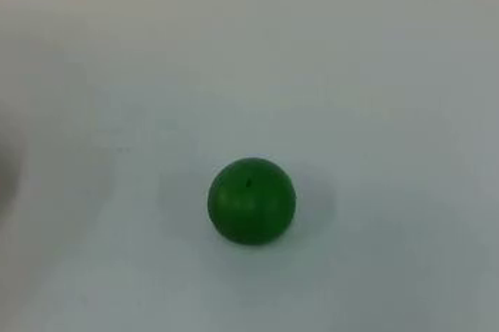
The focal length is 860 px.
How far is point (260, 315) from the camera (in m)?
0.432
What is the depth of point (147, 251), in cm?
45.1
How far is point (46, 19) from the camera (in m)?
0.524
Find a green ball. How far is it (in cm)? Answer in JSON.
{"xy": [250, 195], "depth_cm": 42.2}
